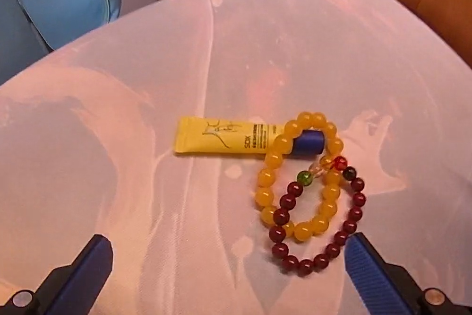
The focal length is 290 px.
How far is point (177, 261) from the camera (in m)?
0.166
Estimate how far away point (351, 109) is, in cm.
21.7
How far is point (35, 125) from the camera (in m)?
0.207
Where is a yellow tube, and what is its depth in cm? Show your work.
Pixel: (210, 136)
Edges: (177, 135), (276, 136)
Apparent size = √((276 - 177)² + (136 - 135)²) = 99 px
True size ≈ 6.7 cm
Depth = focal length · true size / apparent size = 290 · 6.7 / 99 = 19.6 cm
